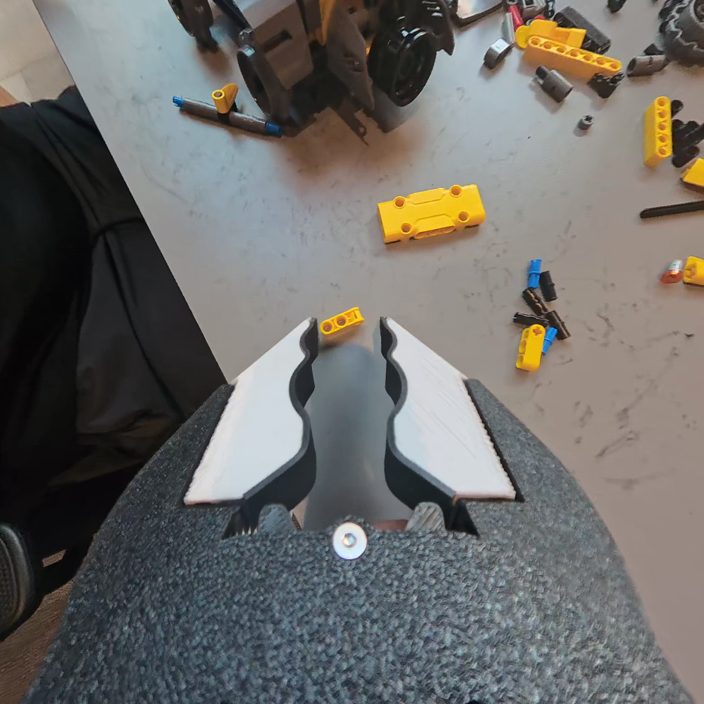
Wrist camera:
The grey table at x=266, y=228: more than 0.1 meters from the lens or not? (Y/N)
Y

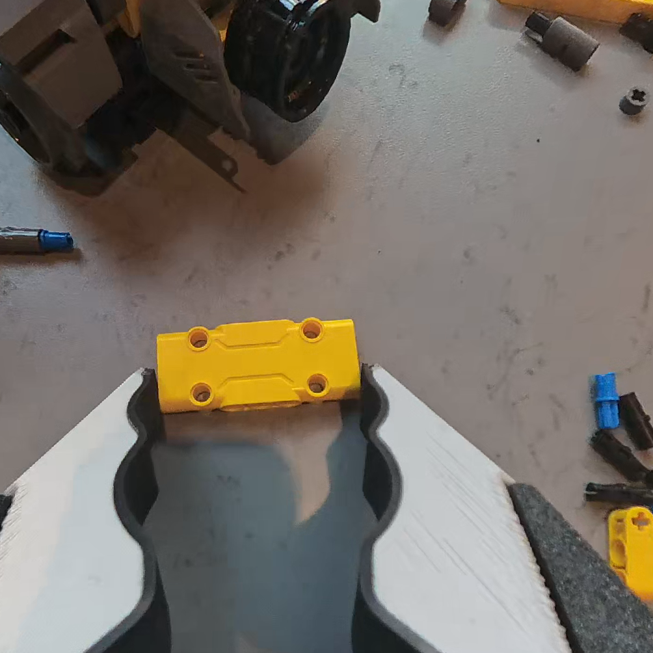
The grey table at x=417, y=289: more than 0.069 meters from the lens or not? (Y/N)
Y

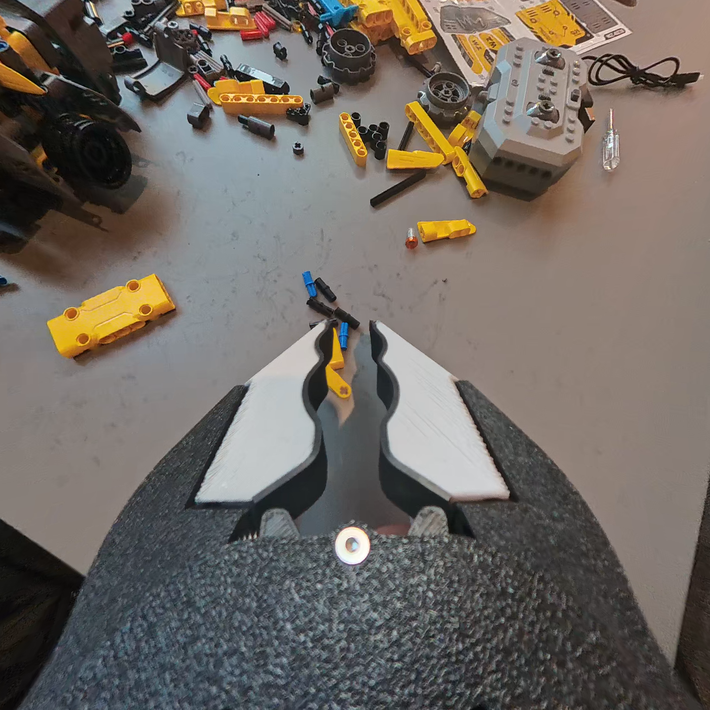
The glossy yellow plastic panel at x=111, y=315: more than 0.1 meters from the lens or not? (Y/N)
Y

